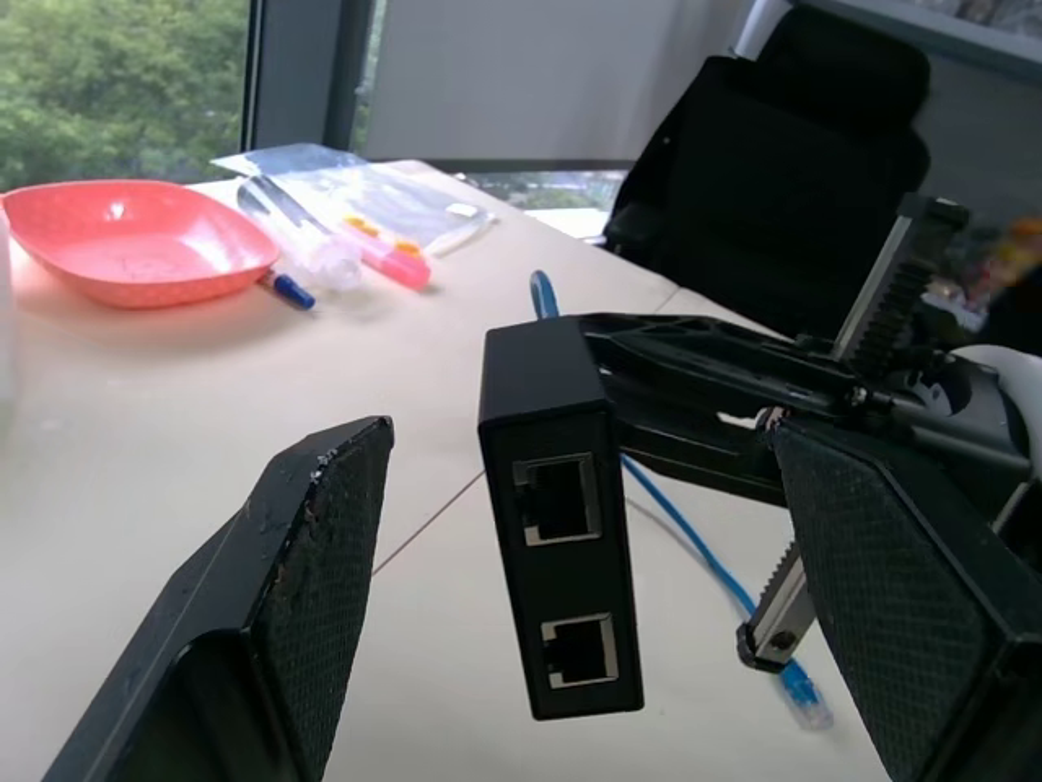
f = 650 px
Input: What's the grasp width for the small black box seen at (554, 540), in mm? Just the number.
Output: 19
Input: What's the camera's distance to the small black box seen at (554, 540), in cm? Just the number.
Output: 9.8
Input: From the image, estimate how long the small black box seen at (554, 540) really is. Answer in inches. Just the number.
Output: 2.6
